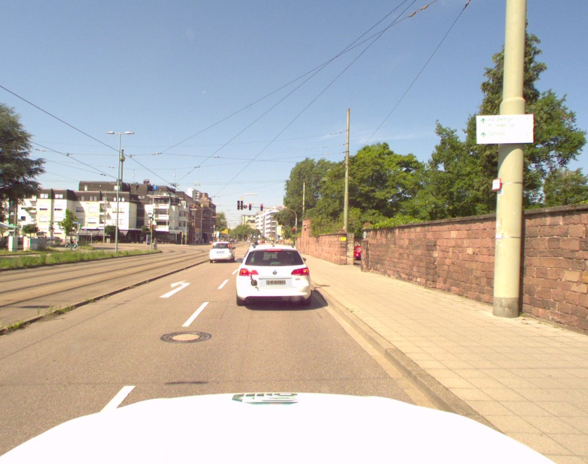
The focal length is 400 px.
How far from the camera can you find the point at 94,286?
12.8m

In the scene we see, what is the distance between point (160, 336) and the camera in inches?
250

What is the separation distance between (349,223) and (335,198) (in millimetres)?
21273

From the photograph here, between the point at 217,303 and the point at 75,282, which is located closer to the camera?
the point at 217,303

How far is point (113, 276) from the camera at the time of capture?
1598 centimetres

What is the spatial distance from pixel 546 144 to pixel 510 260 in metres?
37.4

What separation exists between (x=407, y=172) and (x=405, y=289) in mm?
44750

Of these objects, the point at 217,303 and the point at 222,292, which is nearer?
the point at 217,303

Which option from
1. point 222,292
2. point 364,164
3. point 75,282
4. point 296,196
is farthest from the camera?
point 296,196

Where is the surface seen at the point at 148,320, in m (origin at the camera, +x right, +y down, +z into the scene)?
(-2.90, 1.72, 7.71)

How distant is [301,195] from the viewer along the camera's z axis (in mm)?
63609

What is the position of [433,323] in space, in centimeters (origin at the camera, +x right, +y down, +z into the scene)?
(227, 152, 691)

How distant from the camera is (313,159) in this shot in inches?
2461

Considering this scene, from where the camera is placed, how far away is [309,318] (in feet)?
26.6

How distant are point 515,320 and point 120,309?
26.2ft

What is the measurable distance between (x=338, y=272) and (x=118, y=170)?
23.0 meters

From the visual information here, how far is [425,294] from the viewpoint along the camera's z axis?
34.9 feet

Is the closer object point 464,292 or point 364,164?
point 464,292

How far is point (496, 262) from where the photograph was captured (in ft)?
27.2

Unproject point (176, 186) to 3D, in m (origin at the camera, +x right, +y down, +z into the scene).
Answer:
(-8.87, -3.36, 29.39)

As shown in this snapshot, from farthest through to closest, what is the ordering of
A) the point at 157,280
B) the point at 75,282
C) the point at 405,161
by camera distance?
the point at 405,161, the point at 157,280, the point at 75,282

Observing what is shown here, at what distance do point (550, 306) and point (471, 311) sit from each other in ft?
4.30

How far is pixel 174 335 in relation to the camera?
661 centimetres
